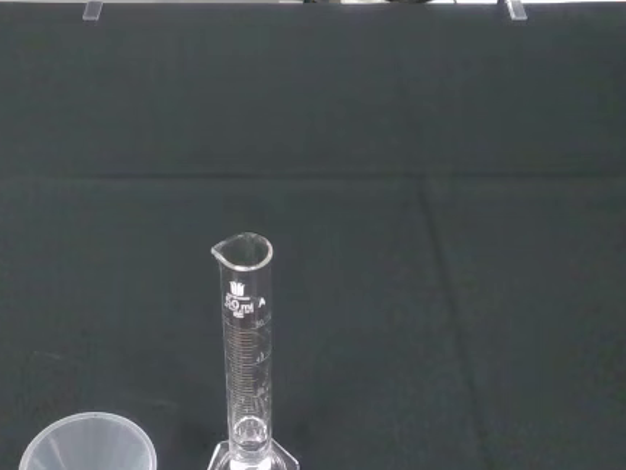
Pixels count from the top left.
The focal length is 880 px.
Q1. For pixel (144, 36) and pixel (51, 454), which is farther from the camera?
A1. pixel (144, 36)

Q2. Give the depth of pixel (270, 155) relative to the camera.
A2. I'd estimate 81.9 centimetres.

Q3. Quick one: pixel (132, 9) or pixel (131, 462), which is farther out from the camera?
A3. That would be pixel (132, 9).

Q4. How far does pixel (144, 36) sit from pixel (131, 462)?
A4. I'd say 63.8 centimetres.

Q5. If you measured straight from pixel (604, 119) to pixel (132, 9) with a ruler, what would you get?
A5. 53.7 centimetres or so.

